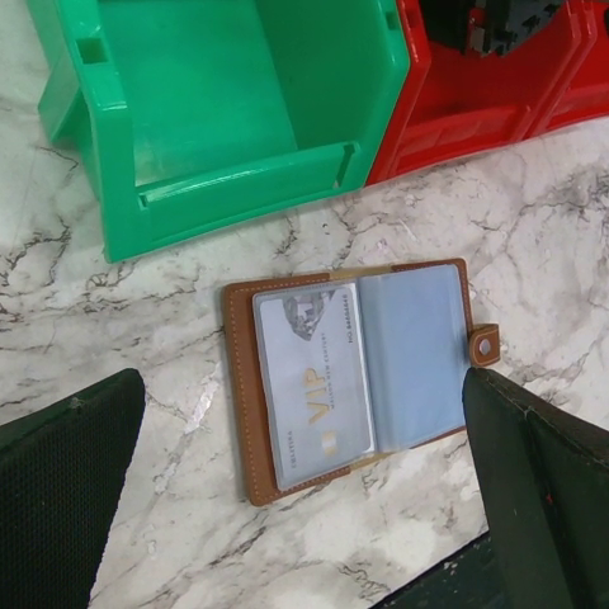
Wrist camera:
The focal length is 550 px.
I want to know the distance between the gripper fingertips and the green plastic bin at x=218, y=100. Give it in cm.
15.7
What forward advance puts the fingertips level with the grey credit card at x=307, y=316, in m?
0.089
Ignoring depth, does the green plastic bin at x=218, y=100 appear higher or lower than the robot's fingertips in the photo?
higher
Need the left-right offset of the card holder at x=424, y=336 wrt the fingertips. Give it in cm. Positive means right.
+6.0
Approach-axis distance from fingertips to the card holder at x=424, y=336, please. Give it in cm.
10.0
